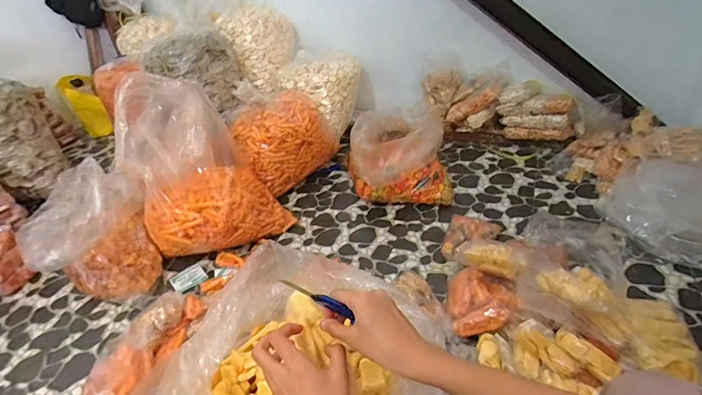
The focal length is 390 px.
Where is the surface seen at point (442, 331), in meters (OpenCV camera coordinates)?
(0.214, 0.311, 0.902)

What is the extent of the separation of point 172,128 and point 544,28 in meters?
1.241

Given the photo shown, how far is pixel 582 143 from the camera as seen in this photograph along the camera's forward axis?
1266 mm

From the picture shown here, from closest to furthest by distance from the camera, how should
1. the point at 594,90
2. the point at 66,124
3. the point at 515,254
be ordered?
the point at 515,254 → the point at 594,90 → the point at 66,124

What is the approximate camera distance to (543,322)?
809mm

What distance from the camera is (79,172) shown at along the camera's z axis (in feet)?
4.067

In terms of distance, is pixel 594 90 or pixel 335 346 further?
pixel 594 90

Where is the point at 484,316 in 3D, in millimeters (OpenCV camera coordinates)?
(295, 260, 843)

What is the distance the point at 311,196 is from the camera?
145.7 centimetres

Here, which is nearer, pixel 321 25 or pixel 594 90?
pixel 594 90

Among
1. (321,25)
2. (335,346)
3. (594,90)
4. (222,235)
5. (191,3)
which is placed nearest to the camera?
(335,346)

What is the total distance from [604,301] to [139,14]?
2.193m

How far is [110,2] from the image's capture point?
193.2 cm

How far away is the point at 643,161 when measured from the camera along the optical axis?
1011 millimetres

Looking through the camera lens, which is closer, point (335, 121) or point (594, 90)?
point (594, 90)

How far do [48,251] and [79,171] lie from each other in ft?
0.888

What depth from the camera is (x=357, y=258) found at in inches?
46.52

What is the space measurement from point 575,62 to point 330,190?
97.5 cm

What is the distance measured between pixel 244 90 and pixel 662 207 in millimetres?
1245

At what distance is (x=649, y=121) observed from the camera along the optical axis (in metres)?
1.115

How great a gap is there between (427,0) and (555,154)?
0.758m

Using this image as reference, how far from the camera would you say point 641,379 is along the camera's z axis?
40.2cm

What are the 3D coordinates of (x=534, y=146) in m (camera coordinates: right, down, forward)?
(0.687, -0.189, 1.414)
